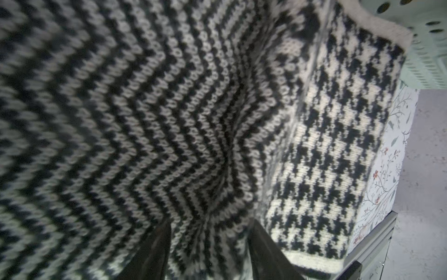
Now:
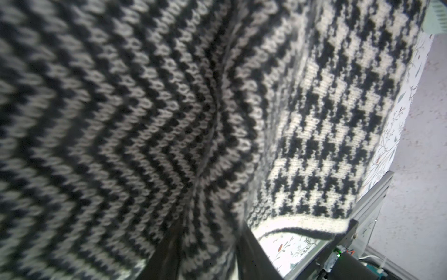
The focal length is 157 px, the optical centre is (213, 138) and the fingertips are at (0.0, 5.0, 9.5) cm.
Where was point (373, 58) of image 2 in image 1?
[353, 118]
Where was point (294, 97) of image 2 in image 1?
[287, 152]
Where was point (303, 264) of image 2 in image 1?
out of view
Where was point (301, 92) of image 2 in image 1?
[292, 146]
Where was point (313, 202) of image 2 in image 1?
[307, 239]
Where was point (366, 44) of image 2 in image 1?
[346, 108]
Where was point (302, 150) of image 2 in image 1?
[295, 192]
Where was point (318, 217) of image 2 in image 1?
[312, 255]
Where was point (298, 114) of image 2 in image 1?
[290, 163]
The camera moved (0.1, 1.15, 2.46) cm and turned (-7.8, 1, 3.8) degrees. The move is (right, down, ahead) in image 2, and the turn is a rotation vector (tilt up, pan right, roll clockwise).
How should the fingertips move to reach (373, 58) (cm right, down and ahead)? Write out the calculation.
Same point in image 1: (353, 118)
Lens distortion: small, but non-square pixels can throw off triangulation
Estimated depth ≈ 10.3 cm
Right of the camera ≈ 10.6 cm
Down from the camera ≈ -4.9 cm
From the fingertips = (right, down, depth) − fingertips = (10.6, -4.9, 10.3) − (0.0, 5.0, 9.5) = (10.6, -9.9, 0.8) cm
Is that point where the fingertips would close? no
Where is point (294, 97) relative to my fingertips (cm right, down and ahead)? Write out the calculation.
Same point in image 1: (287, 152)
Lens distortion: small, but non-square pixels can throw off triangulation
Estimated depth ≈ 9.6 cm
Right of the camera = (x − centre x) × depth / focal length = (294 − 213) × 9.6 / 157 = 5.0 cm
Down from the camera = (y − centre y) × depth / focal length = (97 − 138) × 9.6 / 157 = -2.5 cm
From the fingertips = (right, down, depth) − fingertips = (5.0, -2.5, 9.6) − (0.0, 5.0, 9.5) = (5.0, -7.5, 0.1) cm
Is that point where the fingertips would close? no
